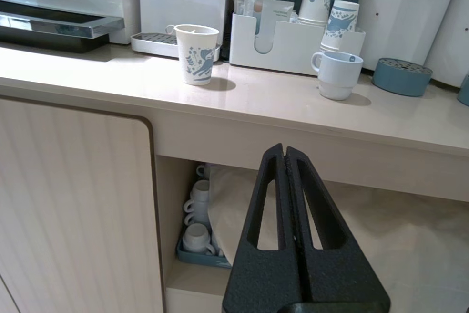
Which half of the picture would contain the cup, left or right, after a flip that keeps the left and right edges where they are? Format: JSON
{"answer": "right"}
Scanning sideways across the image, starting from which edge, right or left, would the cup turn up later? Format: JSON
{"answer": "left"}
